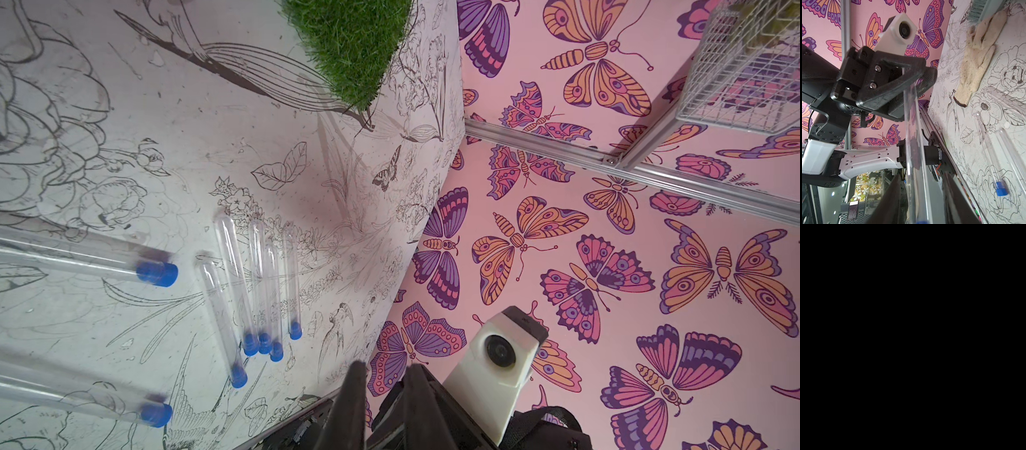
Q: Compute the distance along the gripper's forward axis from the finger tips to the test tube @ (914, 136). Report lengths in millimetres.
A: 20 mm.
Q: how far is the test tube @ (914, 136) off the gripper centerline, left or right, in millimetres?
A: Left: 7 mm.
